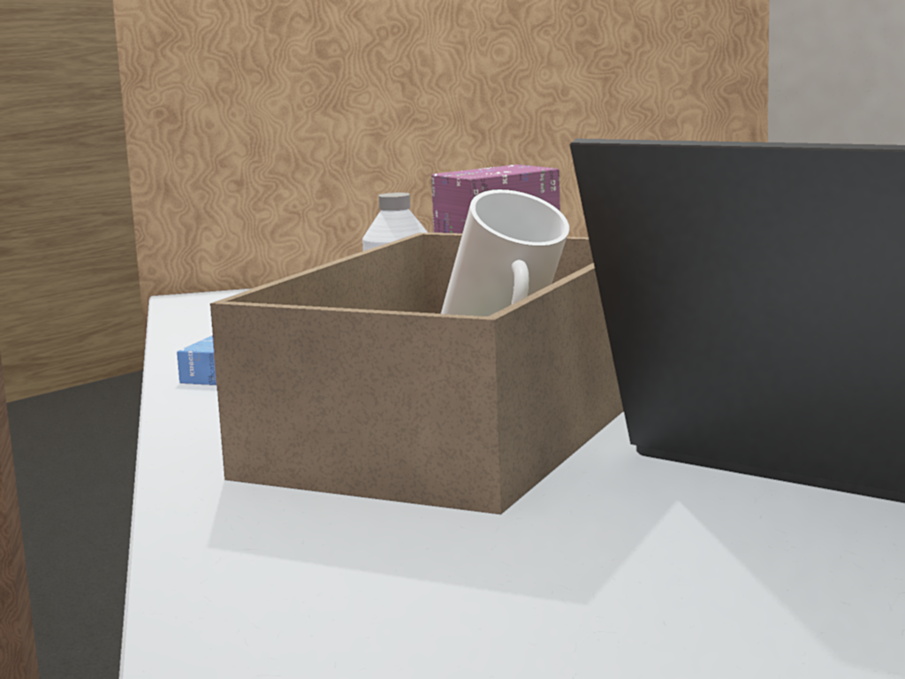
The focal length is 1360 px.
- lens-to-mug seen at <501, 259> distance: 0.956m
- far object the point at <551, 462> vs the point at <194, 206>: the point at <194, 206>
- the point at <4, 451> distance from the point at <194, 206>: 0.952m
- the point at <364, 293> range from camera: 1.045m
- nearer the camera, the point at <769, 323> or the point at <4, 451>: the point at <769, 323>
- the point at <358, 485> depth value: 0.856m
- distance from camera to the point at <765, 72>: 1.657m
